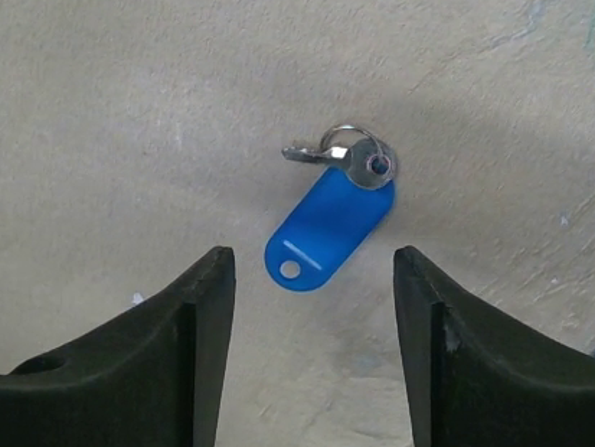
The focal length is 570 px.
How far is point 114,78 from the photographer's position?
0.562 ft

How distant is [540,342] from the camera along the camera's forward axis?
0.084 meters

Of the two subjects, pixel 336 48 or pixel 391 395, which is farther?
pixel 391 395

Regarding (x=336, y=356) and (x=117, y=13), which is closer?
(x=117, y=13)

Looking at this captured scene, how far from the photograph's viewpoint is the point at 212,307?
0.385 ft

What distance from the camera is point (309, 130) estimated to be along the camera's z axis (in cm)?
16.5

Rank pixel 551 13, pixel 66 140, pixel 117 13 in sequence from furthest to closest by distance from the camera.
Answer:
pixel 66 140 → pixel 117 13 → pixel 551 13

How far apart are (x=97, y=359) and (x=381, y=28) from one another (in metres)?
0.111

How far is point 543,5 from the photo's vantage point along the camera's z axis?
0.137 meters

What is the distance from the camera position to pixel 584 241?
0.527 feet

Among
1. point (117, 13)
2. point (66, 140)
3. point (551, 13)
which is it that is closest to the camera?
point (551, 13)

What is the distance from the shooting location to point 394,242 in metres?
0.174

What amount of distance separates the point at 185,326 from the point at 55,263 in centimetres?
13.1

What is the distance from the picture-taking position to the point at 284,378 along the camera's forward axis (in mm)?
208

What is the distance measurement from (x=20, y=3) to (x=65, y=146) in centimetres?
4.5

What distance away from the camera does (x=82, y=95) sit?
176 mm

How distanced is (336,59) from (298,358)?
0.343ft

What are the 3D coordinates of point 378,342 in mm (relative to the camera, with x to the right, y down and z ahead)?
(27, 40, 192)

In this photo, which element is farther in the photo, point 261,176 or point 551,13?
point 261,176

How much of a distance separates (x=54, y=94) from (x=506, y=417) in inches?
6.53

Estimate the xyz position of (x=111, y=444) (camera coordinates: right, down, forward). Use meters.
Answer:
(-0.020, 0.024, 0.063)

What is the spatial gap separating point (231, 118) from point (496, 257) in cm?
9.0

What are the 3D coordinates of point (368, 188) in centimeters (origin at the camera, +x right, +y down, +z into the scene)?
(2.0, -1.0, 16.4)
